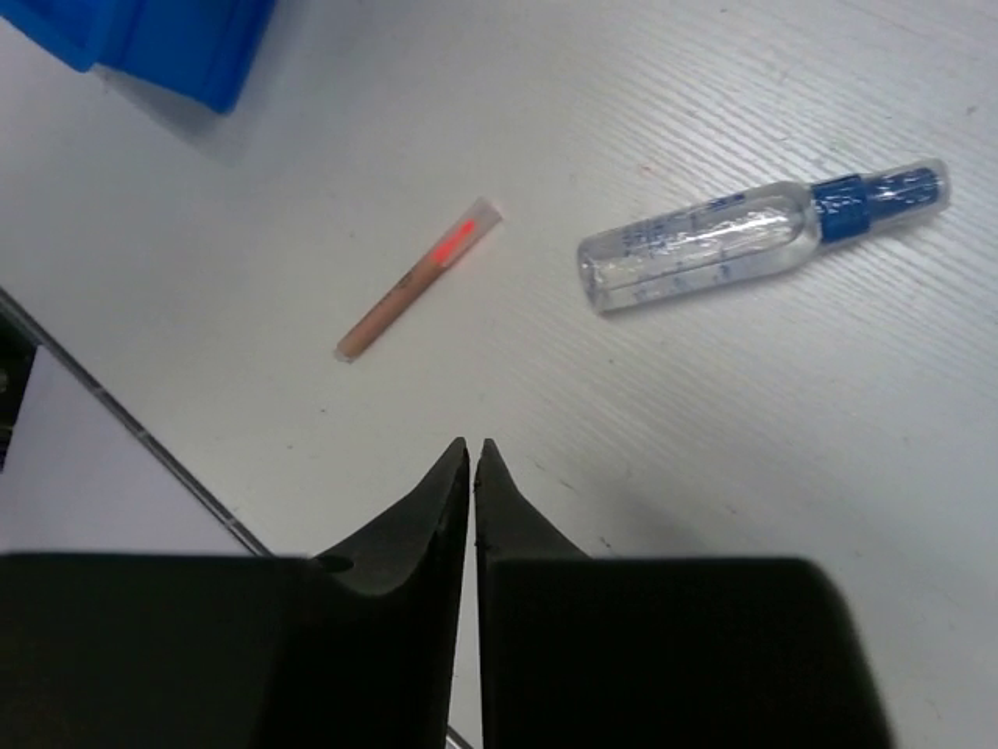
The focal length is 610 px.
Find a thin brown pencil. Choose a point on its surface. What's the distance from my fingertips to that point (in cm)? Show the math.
Where the fingertips would meet: at (473, 452), depth: about 14.9 cm
Thin brown pencil: at (479, 217), depth: about 30.1 cm
Forward = object depth - fingertip depth = 30.1 - 14.9 = 15.2 cm
Right of the fingertips: about -0.4 cm
Down from the fingertips: about -9.8 cm
Total distance = sqrt(forward^2 + right^2 + down^2) = sqrt(15.2^2 + (-0.4)^2 + (-9.8)^2) = 18.1 cm
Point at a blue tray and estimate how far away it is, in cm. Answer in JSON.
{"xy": [192, 47], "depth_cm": 32.1}
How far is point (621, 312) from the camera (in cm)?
27.6
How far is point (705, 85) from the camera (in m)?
0.254
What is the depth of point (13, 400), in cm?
46.9
